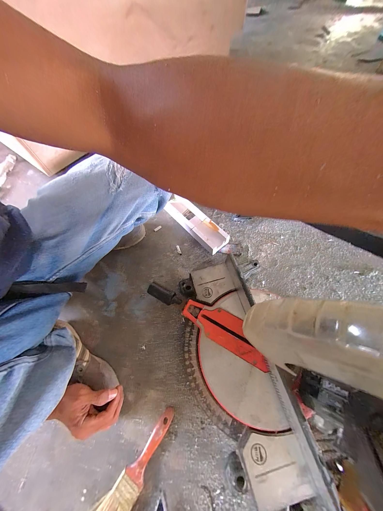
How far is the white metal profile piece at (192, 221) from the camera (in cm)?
60.6
